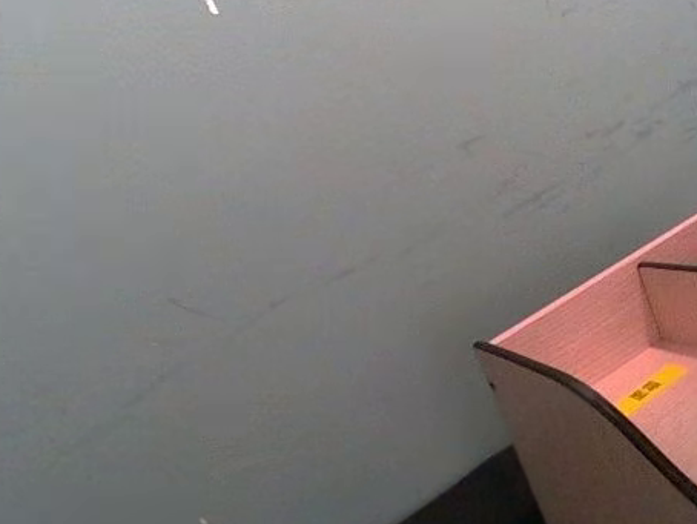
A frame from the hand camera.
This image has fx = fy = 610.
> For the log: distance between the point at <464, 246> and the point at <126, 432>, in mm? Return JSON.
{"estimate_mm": 263}
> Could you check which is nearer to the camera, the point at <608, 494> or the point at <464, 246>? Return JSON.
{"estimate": "point at <608, 494>"}
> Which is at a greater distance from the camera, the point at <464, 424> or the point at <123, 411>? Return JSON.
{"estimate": "point at <464, 424>"}
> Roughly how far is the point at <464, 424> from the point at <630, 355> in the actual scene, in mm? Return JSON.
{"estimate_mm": 141}
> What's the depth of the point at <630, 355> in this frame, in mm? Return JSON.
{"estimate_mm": 400}
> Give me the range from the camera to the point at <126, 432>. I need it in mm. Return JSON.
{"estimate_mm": 398}
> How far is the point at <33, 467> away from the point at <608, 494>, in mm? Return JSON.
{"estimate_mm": 334}
